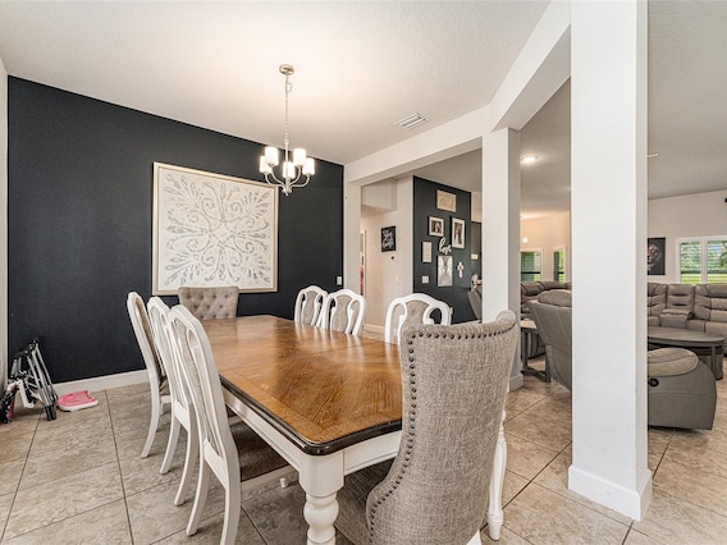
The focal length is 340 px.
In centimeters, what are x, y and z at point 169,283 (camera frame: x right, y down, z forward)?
(-209, 12, 365)

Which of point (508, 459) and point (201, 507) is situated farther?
point (508, 459)

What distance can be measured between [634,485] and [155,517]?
220 cm

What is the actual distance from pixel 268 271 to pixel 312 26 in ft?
9.20

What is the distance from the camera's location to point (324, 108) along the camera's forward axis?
135 inches

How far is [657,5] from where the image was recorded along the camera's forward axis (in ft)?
6.86

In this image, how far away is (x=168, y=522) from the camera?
153 cm

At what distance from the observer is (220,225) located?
13.0ft

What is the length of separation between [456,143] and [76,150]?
3.77 m

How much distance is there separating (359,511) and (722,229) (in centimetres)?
873

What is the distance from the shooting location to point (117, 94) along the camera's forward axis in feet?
10.4

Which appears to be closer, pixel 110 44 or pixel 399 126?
pixel 110 44

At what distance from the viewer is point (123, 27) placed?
2.32 meters

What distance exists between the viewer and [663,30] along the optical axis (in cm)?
231

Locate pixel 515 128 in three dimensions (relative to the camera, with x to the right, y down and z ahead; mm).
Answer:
(1437, -1367, 3222)

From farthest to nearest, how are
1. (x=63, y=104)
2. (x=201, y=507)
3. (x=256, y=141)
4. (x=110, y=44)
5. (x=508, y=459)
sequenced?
(x=256, y=141) → (x=63, y=104) → (x=110, y=44) → (x=508, y=459) → (x=201, y=507)

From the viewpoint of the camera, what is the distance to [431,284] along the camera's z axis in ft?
20.8

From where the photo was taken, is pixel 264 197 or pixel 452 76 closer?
pixel 452 76

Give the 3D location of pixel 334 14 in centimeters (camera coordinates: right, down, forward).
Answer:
(-19, -167, 220)

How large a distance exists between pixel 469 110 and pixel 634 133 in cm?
222

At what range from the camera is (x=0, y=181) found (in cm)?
269

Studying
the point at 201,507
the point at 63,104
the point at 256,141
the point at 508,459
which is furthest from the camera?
the point at 256,141

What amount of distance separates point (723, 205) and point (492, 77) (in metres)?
6.65
